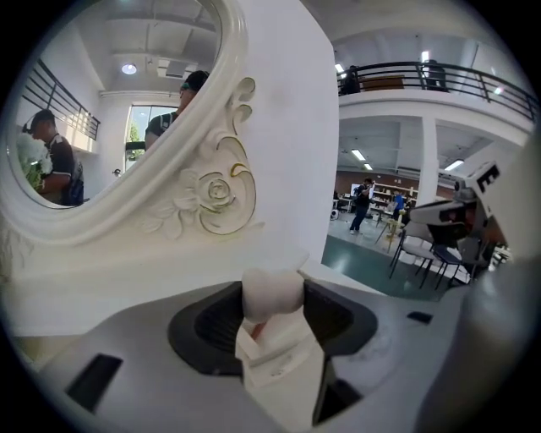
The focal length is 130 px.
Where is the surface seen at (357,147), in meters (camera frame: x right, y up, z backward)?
(2.496, 2.059, -3.101)

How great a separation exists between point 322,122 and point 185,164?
0.577 m

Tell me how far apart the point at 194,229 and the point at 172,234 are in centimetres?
3.8

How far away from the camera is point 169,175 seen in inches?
5.73

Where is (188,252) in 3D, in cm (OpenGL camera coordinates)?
(-14.4, -6.1, -19.1)

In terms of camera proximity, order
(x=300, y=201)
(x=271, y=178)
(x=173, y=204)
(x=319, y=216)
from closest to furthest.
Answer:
(x=173, y=204), (x=271, y=178), (x=300, y=201), (x=319, y=216)

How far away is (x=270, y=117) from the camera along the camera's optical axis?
0.296 meters

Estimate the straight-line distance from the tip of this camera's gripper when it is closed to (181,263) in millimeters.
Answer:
162

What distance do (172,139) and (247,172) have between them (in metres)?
0.136

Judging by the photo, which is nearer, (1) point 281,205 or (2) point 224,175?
(2) point 224,175

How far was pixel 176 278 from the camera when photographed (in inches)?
5.17

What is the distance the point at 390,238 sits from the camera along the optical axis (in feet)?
7.841

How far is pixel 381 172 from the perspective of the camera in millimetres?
3416

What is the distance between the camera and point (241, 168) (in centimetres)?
22.4

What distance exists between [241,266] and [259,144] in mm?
285

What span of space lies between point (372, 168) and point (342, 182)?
3.864 ft

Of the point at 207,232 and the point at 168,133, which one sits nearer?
the point at 168,133

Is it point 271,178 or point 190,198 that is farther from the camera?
point 271,178

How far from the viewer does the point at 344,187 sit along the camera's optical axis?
14.344ft

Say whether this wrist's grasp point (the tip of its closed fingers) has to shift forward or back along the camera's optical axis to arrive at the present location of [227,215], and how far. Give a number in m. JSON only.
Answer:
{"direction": "forward", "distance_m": 0.117}

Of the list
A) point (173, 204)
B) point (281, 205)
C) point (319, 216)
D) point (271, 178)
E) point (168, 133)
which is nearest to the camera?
point (168, 133)

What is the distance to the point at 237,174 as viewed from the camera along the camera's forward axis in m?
0.223

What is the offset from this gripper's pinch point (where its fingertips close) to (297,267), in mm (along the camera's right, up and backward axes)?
(31, -26, -77)

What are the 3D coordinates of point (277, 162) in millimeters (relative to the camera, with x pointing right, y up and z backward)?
(13, 156, -351)

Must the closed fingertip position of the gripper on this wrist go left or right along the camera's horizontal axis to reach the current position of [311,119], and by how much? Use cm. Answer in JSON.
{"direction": "right", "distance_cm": 14.0}

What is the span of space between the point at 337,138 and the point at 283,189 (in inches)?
20.98

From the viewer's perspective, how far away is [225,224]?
0.229m
